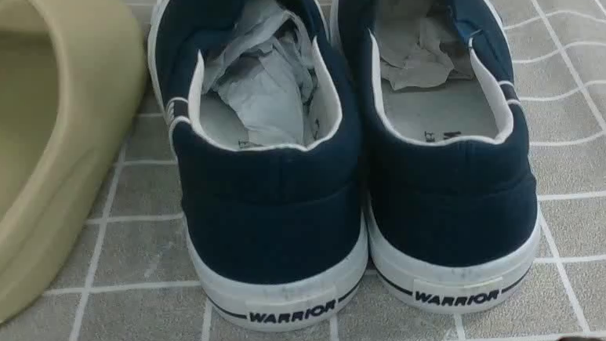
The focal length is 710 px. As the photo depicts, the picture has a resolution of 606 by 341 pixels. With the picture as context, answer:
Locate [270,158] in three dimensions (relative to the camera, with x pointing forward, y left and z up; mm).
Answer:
(230, 10, 4)

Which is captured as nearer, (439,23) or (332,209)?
(332,209)

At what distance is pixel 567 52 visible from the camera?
42.0 cm

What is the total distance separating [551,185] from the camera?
1.091ft

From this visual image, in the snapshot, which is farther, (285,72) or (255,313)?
(285,72)

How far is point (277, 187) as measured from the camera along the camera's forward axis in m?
0.236

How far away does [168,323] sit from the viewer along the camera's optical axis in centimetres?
28.2

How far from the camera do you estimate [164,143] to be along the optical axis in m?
0.372

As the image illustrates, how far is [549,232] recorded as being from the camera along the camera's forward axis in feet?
1.011

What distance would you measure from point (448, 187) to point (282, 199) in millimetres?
57

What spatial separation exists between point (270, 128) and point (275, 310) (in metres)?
0.080

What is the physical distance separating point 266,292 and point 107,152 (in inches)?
4.99

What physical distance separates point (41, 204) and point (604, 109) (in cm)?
28.3

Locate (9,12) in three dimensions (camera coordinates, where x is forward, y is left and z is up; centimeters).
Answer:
(43.7, 17.0, 9.1)

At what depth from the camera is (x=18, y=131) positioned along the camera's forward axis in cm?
35.9

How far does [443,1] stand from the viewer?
0.308 metres

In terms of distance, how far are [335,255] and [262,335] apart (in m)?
0.046

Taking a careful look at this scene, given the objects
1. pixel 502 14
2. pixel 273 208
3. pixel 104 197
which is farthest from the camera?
pixel 502 14

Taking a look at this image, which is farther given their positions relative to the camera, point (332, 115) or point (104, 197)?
point (104, 197)

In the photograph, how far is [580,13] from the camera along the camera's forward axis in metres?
0.454

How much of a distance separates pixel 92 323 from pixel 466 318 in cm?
14.8

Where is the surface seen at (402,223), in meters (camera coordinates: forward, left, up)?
(0.259, -0.037, -0.019)

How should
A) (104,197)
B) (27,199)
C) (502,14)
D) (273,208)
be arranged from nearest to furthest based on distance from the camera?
(273,208) < (27,199) < (104,197) < (502,14)
